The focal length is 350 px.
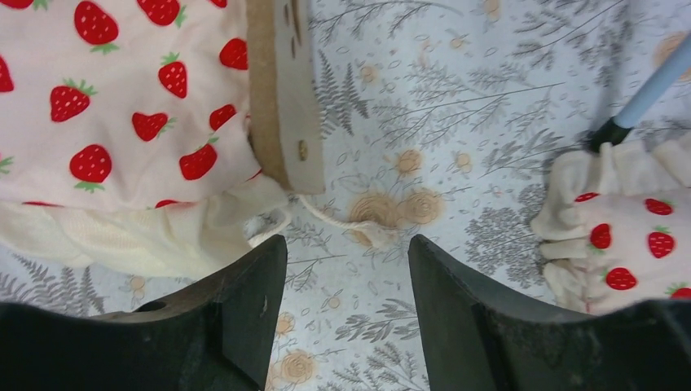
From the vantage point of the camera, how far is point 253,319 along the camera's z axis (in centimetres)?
10.4

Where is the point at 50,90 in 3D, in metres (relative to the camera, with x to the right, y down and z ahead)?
(-0.125, -0.046, 0.146)

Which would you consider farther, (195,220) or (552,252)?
(552,252)

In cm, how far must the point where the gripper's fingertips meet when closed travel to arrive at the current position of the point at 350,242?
14.8

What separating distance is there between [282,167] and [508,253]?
0.22 metres

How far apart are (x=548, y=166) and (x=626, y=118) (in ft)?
0.20

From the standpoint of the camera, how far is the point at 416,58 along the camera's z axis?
0.962ft

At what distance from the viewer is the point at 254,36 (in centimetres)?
14.8

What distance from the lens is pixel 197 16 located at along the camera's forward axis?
0.16 meters

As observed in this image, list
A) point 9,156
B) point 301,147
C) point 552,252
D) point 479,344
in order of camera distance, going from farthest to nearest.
point 552,252
point 301,147
point 9,156
point 479,344

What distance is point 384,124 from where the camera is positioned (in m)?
0.29

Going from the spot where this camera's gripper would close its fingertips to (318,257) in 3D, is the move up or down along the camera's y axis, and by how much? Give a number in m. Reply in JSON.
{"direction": "down", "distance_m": 0.030}

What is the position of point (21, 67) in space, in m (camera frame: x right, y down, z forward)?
(-0.132, -0.054, 0.141)

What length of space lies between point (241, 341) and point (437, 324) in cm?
5.7

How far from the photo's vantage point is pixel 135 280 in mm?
305

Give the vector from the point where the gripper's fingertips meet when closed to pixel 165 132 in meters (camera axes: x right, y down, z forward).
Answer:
(-0.079, -0.048, 0.004)

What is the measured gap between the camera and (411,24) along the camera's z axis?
0.963ft

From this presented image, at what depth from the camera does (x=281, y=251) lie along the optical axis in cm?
14.6

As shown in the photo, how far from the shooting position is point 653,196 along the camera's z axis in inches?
9.49

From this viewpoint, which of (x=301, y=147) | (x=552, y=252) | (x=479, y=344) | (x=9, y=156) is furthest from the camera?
(x=552, y=252)

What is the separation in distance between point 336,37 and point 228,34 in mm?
148

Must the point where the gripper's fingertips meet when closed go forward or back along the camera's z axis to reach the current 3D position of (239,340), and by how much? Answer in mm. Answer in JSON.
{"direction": "back", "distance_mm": 58}

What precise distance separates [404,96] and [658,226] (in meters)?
0.20

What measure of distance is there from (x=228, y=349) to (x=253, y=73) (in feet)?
0.36

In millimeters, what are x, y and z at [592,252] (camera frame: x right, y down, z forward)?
(171, 37, 244)

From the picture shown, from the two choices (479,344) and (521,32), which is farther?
(521,32)
